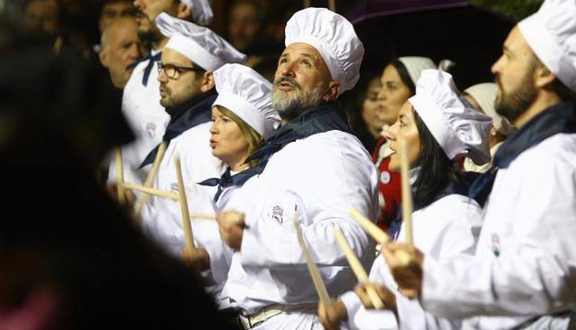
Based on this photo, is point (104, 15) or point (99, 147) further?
point (104, 15)

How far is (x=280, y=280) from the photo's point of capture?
31.6 feet

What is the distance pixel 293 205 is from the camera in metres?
9.67

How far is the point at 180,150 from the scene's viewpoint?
12395 millimetres

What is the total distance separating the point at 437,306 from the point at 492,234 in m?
0.59

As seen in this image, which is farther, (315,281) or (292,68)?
(292,68)

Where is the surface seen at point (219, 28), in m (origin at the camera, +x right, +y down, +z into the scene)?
(-0.55, -1.10, 21.26)

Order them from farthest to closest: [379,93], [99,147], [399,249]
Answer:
[379,93], [399,249], [99,147]

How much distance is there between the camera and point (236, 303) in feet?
33.7

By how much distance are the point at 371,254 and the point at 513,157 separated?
2109 millimetres

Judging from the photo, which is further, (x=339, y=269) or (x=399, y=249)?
(x=339, y=269)

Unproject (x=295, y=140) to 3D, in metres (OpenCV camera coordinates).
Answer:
(0.03, -0.09, 10.11)

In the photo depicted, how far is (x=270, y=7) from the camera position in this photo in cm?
2192

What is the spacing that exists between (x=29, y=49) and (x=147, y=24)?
374 inches

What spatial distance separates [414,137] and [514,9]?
3.92 meters

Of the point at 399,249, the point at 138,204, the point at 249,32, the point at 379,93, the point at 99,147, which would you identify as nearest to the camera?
the point at 99,147

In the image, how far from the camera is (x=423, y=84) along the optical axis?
9768 mm

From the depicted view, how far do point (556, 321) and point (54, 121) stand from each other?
10.3 feet

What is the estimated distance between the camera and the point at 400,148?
832 cm

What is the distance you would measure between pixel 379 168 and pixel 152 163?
1.32 meters

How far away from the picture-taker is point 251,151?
11.4 metres

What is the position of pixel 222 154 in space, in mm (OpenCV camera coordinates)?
(-280, -44, 11292)

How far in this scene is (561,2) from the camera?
7.74 metres
